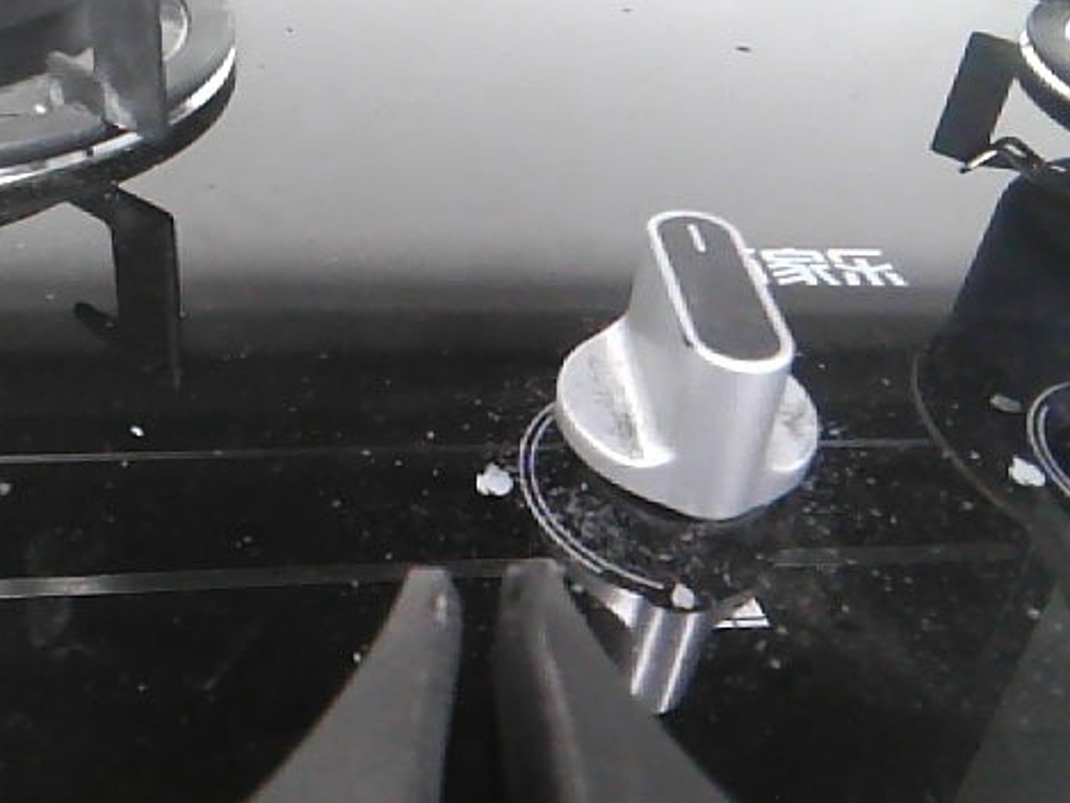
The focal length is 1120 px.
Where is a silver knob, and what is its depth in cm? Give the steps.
Position in the image: (683, 404)
Opposite edges: (638, 494), (763, 287)
Apparent size = sqrt((763 - 638)^2 + (494 - 287)^2) = 242 px
Physical size ≈ 3.6 cm
Distance from the camera = focal length * physical size / apparent size = 1120 * 3.6 / 242 = 16.7 cm
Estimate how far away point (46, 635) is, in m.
0.155
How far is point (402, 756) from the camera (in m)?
0.078
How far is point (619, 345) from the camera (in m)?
0.184
